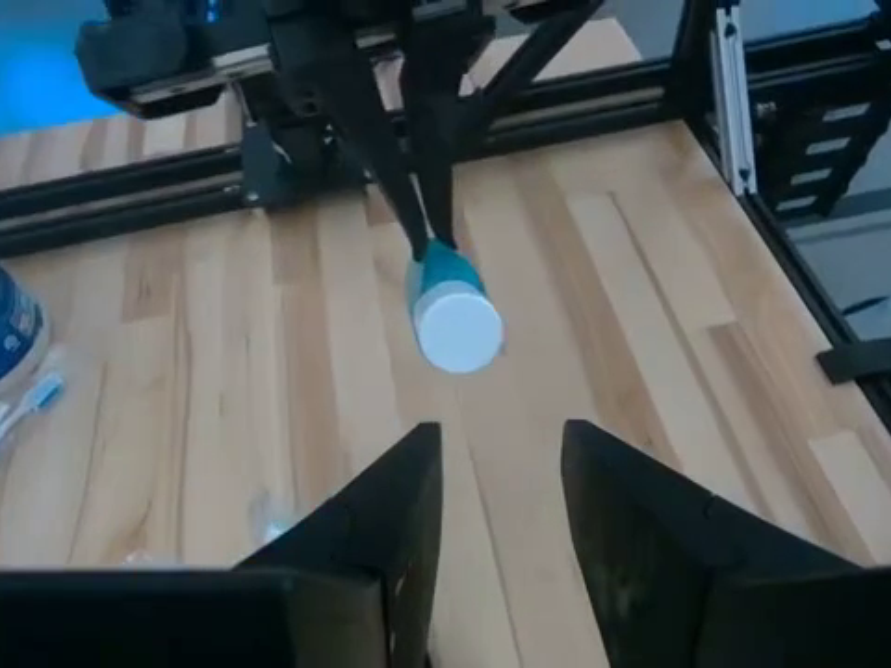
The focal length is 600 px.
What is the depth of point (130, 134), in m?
0.632
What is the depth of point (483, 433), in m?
0.423
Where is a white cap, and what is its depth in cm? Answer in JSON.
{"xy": [459, 333], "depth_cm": 16.1}
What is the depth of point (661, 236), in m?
0.507
